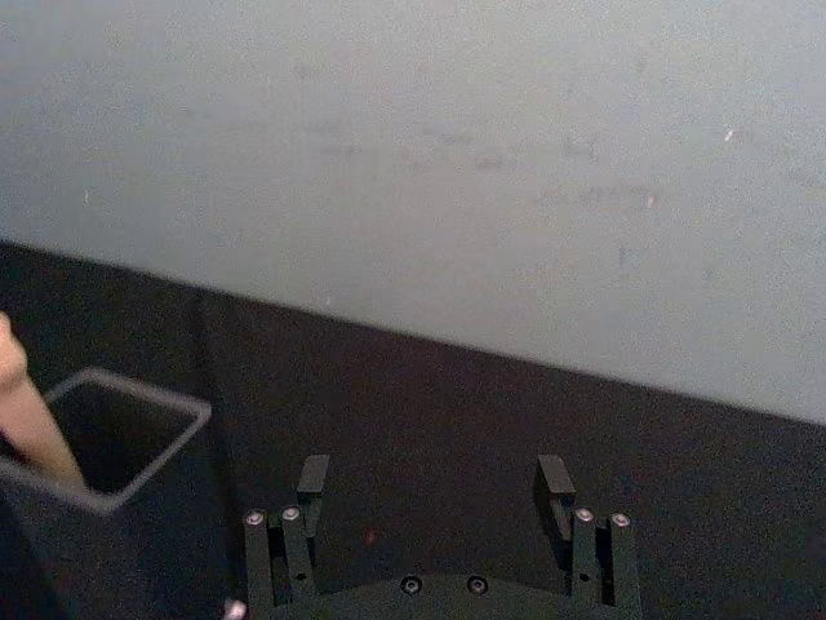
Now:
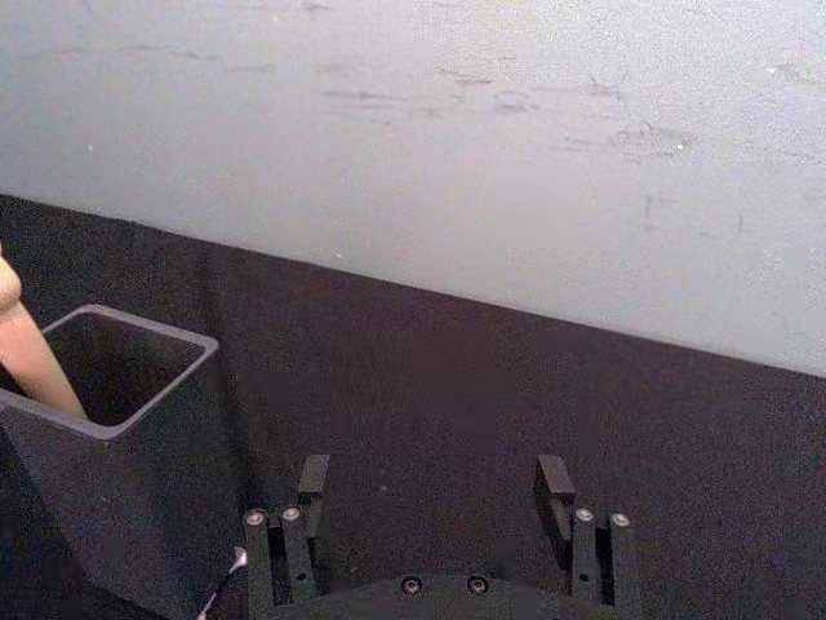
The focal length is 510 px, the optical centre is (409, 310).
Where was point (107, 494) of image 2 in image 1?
[104, 560]
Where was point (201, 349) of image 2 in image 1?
[195, 414]
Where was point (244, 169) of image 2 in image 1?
[236, 220]
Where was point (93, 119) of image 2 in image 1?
[89, 171]
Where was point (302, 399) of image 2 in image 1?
[292, 449]
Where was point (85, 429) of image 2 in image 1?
[84, 497]
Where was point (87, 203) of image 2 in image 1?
[81, 250]
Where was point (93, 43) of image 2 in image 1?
[92, 102]
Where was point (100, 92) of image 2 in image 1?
[97, 146]
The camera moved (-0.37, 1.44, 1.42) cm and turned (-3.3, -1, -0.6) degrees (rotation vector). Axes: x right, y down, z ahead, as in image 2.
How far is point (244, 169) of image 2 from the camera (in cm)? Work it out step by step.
Match in image 1: (236, 220)
Lens distortion: small
Corrected for the turn = (236, 220) rotated by (3.3, 1, 0.6) degrees = (245, 188)
Shift in y = 188 - 169 = 19 px
Pixels from centre = 188 - 310 = -122 px
Depth = (focal length · move down - pixels from centre · move ahead) / shift = (510 · 1.44 - (-122) · 1.42) / 19 = (734.4 - (-173.24)) / 19 = 907.64 / 19 = 47.8 cm
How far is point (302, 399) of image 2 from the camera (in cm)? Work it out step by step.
Match in image 1: (292, 449)
Lens distortion: small
Corrected for the turn = (292, 449) rotated by (3.3, 1, 0.6) degrees = (302, 416)
Shift in y = 416 - 399 = 17 px
Pixels from centre = 416 - 310 = 106 px
Depth = (focal length · move down - pixels from centre · move ahead) / shift = (510 · 1.44 - 106 · 1.42) / 17 = (734.4 - 150.52) / 17 = 583.88 / 17 = 34.3 cm
